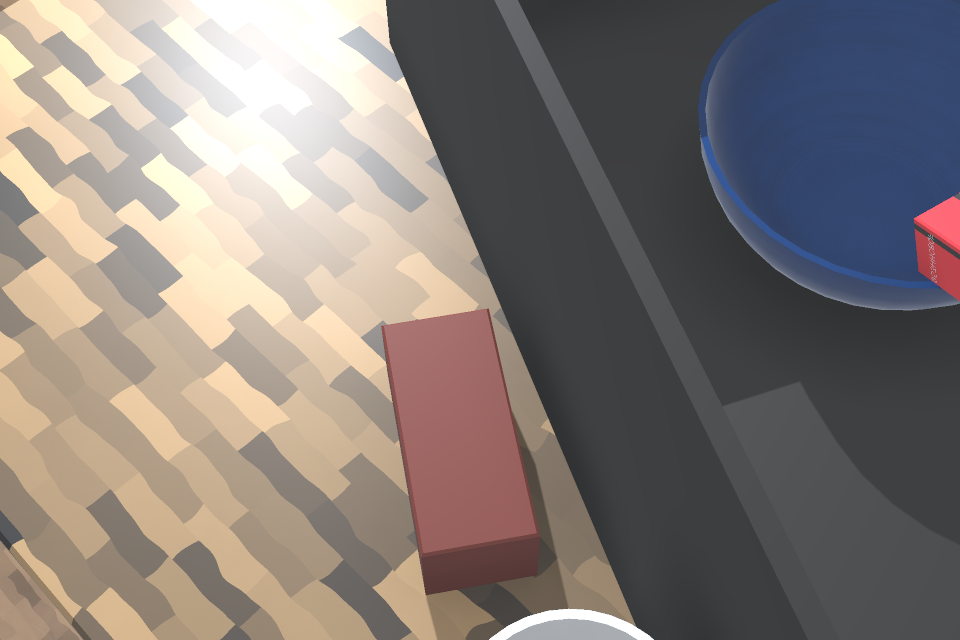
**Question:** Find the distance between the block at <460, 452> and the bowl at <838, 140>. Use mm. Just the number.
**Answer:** 243

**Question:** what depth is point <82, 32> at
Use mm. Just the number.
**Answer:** 658

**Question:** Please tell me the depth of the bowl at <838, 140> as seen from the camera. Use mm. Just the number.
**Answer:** 606

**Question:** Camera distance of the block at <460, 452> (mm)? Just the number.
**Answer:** 490

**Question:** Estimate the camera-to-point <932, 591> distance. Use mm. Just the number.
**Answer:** 498

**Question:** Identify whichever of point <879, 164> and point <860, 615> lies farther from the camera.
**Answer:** point <879, 164>

